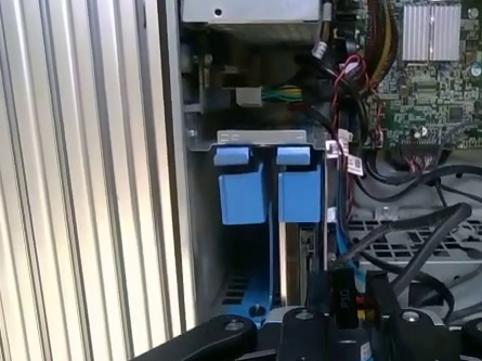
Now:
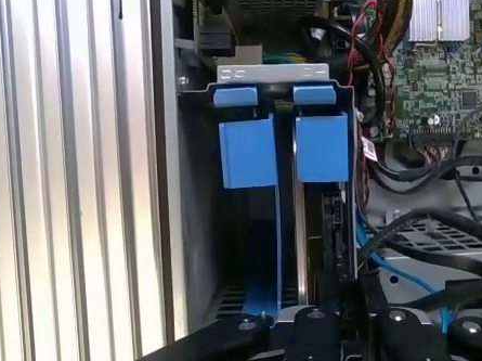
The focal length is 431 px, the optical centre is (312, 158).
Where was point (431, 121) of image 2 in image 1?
[418, 134]
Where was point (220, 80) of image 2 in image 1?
[220, 141]
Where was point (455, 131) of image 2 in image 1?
[440, 143]
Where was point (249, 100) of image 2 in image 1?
[242, 161]
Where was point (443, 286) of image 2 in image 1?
[408, 288]
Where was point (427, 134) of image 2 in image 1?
[414, 145]
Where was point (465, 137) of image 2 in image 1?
[449, 147]
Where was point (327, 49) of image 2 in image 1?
[323, 76]
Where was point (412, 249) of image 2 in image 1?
[380, 260]
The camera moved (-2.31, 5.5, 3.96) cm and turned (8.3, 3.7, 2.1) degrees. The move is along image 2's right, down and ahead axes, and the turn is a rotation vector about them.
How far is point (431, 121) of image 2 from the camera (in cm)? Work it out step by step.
Match in image 1: (418, 134)
Lens distortion: small
With the camera's turn undone = (418, 134) rotated by (-8.3, -3.7, -2.1) degrees = (389, 193)
Disparity in y = 193 - 121 = 72 px
Pixels from centre = 193 - 158 = 35 px
Depth = (focal length · move down - pixels from centre · move ahead) / disparity = (431 · 5.5 - 35 · 3.96) / 72 = (2370.5 - 138.6) / 72 = 2231.9 / 72 = 31.0 cm
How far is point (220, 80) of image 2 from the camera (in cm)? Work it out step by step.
Match in image 1: (220, 141)
Lens distortion: small
With the camera's turn undone = (220, 141) rotated by (-8.3, -3.7, -2.1) degrees = (190, 208)
Disparity in y = 208 - 80 = 128 px
Pixels from centre = 208 - 158 = 50 px
Depth = (focal length · move down - pixels from centre · move ahead) / disparity = (431 · 5.5 - 50 · 3.96) / 128 = (2370.5 - 198) / 128 = 2172.5 / 128 = 17.0 cm
